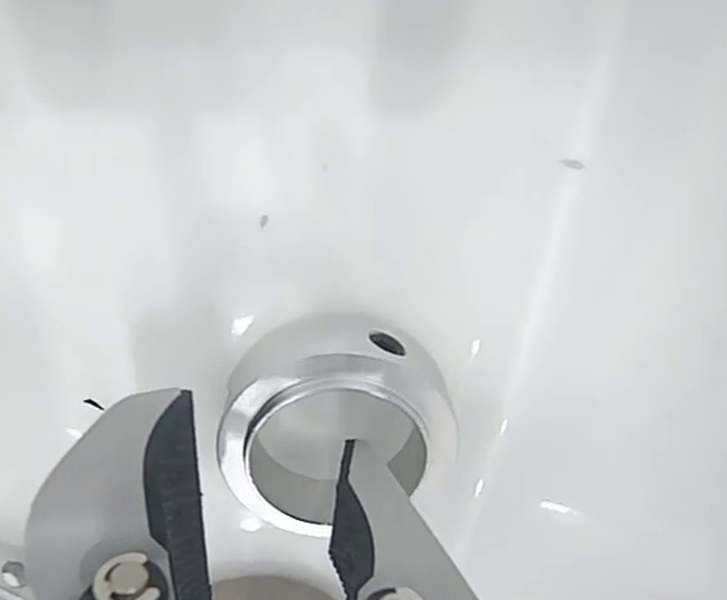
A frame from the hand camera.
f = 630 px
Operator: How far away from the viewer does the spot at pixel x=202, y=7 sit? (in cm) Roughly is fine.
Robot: roughly 11 cm
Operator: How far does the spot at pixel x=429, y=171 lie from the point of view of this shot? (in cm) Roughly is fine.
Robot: roughly 12 cm
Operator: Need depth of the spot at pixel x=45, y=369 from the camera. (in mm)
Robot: roughly 128 mm
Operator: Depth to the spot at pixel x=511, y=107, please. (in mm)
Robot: roughly 118 mm
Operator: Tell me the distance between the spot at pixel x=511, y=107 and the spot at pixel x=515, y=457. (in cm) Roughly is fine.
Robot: roughly 8 cm
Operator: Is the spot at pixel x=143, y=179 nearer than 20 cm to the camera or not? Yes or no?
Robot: yes
